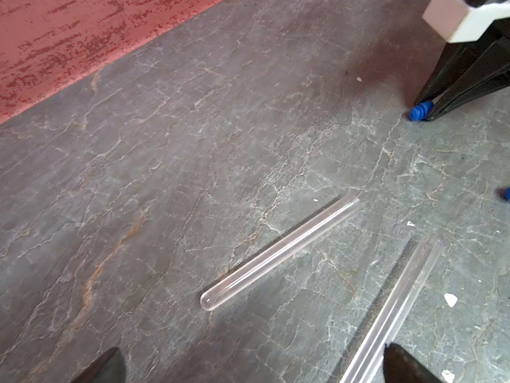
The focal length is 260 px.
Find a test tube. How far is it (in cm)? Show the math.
Pixel: (345, 206)
Edge pixels: (201, 305), (357, 198)
Apparent size = sqrt((357 - 201)^2 + (305 - 198)^2) = 189 px
Real size ≈ 15.9 cm
Depth = focal length * real size / apparent size = 260 * 15.9 / 189 = 21.9 cm
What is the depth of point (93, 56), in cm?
38.4
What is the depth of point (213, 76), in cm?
34.3
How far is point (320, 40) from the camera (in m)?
0.363
